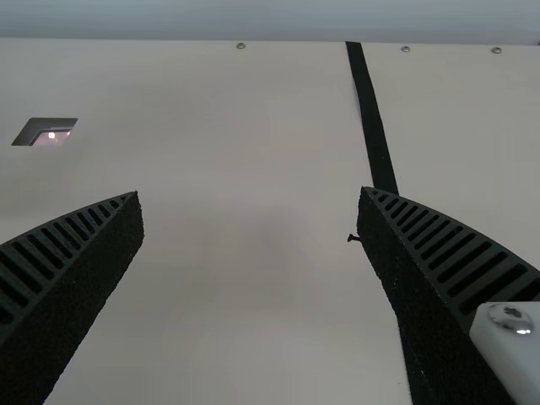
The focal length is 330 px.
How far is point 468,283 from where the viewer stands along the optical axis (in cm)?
7.4

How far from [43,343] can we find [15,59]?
0.603 m

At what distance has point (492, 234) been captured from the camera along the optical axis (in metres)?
0.313

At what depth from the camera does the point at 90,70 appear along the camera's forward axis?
0.484 metres

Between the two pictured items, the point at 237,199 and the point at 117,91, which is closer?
the point at 237,199

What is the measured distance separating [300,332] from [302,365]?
0.081 ft

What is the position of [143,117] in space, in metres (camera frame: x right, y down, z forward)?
(-0.161, -0.107, 0.418)

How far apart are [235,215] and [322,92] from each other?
22.7 centimetres

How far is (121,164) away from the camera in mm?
371

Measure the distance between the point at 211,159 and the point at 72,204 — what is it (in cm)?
15.0

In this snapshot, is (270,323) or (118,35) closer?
(270,323)

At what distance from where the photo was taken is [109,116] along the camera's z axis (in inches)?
16.56

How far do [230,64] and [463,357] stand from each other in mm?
497

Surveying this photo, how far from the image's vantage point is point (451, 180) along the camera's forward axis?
0.353 metres

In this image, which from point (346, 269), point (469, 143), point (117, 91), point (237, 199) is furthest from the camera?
point (117, 91)

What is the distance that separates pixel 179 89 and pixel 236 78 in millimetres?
82

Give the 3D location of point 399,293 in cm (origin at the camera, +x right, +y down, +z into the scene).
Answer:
(3.6, 2.5, 9.2)

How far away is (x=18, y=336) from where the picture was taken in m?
0.064

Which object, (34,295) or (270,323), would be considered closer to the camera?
(34,295)

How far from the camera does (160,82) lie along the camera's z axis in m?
0.465

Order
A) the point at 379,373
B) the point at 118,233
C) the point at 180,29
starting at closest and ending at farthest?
the point at 118,233 < the point at 379,373 < the point at 180,29

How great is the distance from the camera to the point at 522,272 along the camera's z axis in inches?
2.85

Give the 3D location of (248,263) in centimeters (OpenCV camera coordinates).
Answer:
(-2.0, 5.5, 29.7)
